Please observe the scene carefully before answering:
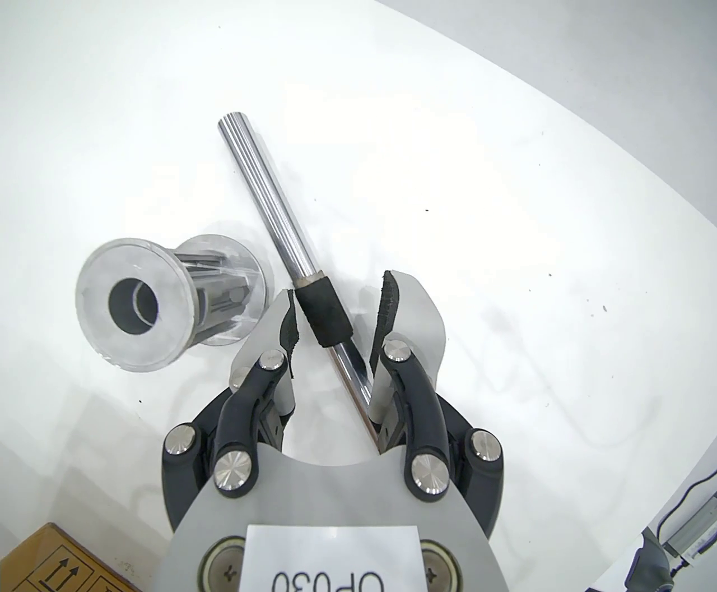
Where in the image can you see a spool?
(169, 304)

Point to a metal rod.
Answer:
[269,195]

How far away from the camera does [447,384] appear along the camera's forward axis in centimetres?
55.0
